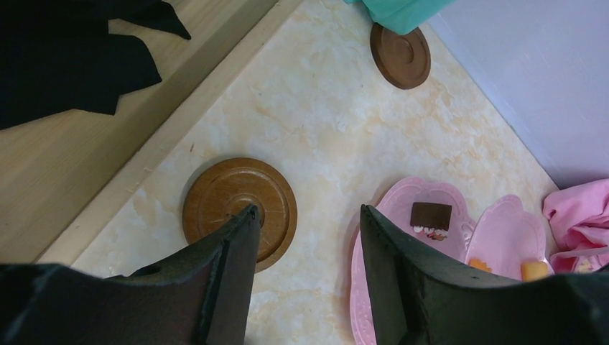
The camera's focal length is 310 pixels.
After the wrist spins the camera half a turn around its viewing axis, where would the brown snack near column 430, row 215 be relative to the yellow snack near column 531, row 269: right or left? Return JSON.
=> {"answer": "right"}
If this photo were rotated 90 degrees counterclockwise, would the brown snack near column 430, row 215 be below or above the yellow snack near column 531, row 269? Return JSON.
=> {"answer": "below"}
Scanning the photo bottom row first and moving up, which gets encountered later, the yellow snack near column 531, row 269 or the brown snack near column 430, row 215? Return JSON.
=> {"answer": "the brown snack"}
